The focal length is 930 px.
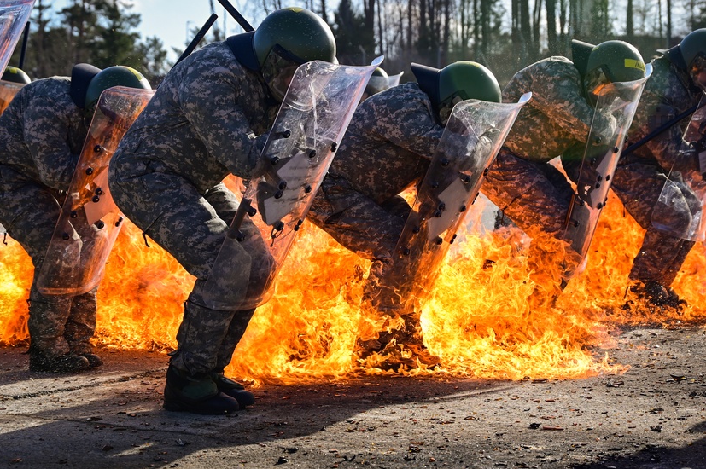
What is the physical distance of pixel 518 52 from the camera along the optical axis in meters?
23.4

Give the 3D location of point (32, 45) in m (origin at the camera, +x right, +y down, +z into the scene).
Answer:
(-10.76, -6.36, 31.57)

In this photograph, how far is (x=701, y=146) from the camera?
7.42m

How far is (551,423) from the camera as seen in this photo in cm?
445

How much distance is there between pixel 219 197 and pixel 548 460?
2541 mm

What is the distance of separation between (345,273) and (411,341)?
0.78m

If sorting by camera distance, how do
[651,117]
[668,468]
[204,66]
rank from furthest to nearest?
1. [651,117]
2. [204,66]
3. [668,468]

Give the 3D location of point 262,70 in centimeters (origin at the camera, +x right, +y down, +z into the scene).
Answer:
(-47, -86, 487)

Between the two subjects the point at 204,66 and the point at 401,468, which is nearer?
the point at 401,468

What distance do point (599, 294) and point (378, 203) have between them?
3087mm

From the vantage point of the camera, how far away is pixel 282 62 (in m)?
4.80

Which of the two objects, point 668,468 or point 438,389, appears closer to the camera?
point 668,468

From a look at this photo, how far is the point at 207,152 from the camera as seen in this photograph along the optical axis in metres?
5.05

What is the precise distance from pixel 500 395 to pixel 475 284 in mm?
1575

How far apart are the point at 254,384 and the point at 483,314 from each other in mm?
1722

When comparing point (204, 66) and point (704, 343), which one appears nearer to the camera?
point (204, 66)

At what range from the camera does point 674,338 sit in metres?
6.71

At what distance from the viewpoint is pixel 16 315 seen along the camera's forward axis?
7.11 metres

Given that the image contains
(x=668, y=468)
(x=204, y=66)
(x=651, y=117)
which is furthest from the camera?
(x=651, y=117)

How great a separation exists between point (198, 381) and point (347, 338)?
130cm

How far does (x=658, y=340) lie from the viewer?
664 centimetres

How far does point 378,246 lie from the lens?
18.7 feet

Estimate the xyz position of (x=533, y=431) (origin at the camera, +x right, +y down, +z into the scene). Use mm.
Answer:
(842, 919, 4323)
